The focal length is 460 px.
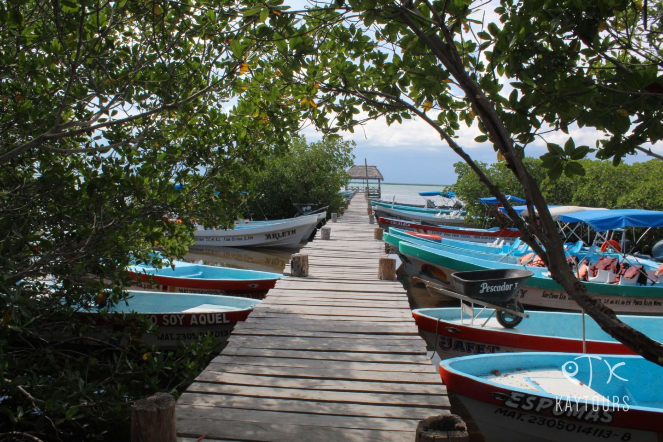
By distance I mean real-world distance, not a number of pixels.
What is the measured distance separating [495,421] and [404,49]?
4010 mm

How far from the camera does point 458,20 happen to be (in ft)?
6.40

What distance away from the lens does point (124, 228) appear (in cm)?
452

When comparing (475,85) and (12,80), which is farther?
(12,80)

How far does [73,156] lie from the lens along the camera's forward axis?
5023mm

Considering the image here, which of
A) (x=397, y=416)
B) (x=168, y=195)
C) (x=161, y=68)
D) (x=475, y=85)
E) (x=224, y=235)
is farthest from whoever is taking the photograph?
(x=224, y=235)

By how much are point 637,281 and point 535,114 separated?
1099 cm

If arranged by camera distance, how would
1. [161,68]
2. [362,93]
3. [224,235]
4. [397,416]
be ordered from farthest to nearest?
[224,235] → [161,68] → [397,416] → [362,93]

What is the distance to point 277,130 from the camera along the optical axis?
4.78 metres

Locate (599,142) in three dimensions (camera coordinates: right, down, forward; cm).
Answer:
(127, -38, 220)

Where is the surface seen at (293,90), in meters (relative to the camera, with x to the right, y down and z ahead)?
(-0.28, -0.96, 3.41)

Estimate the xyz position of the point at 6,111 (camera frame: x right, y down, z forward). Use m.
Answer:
(-3.04, -1.02, 4.34)

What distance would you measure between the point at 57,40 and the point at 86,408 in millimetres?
3125

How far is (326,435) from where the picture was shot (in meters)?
2.98

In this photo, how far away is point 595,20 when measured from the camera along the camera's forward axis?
2094mm

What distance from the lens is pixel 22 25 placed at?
3408 millimetres

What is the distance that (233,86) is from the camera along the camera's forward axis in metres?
5.01

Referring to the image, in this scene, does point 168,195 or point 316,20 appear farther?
point 168,195

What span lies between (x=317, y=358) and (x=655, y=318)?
5714 millimetres

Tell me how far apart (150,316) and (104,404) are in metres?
2.67

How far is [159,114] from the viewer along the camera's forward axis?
5.44m

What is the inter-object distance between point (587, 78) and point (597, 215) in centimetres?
1092

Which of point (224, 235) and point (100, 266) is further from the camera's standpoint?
point (224, 235)
